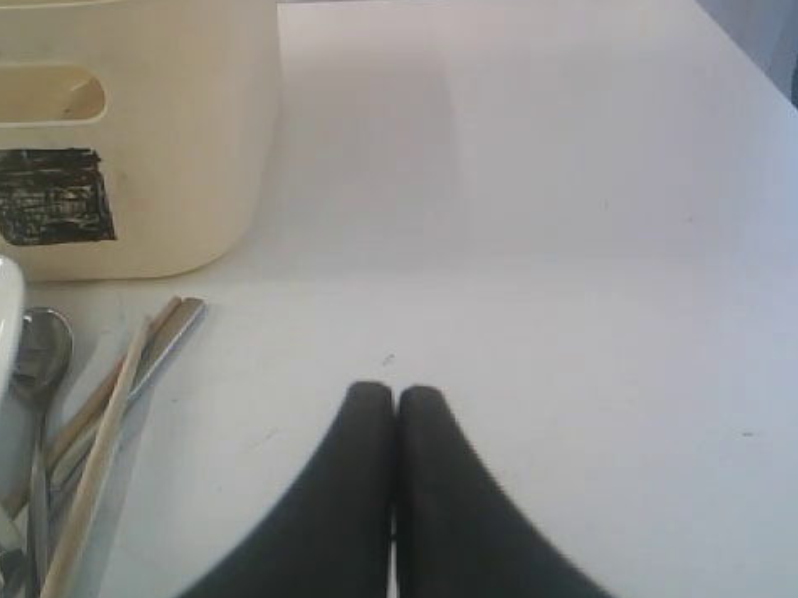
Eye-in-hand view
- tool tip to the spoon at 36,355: 0.27 m
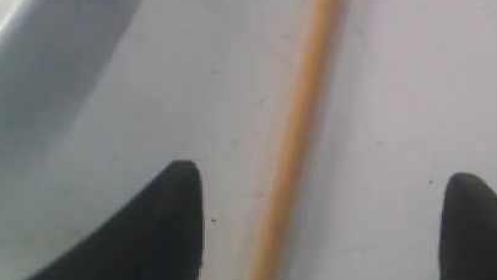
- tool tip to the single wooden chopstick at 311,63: 0.06 m
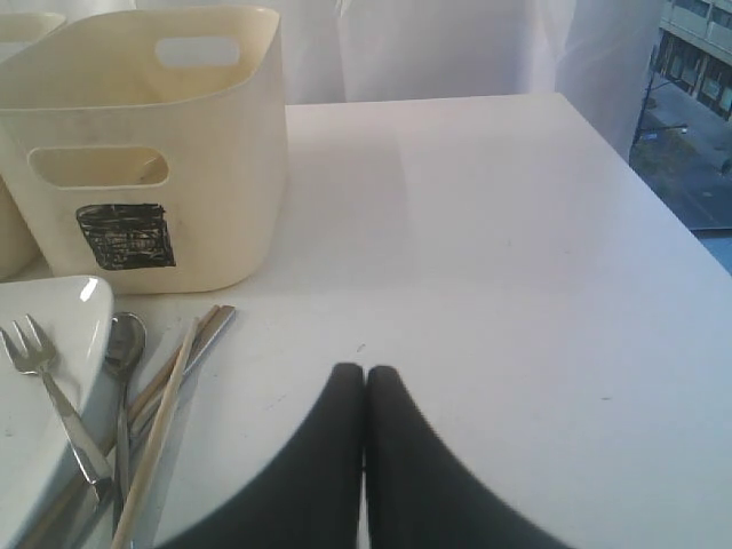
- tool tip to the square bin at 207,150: 0.24 m
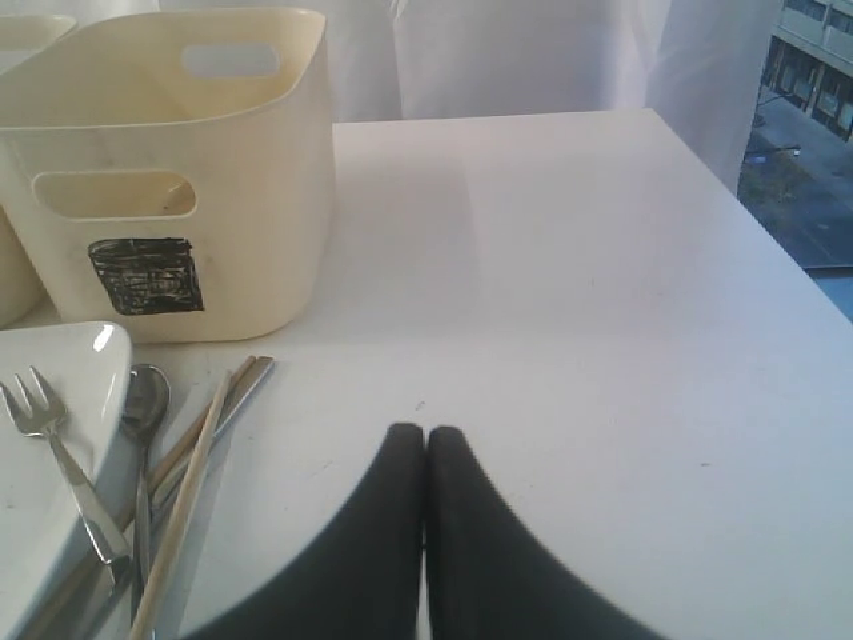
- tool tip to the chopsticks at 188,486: 0.21 m
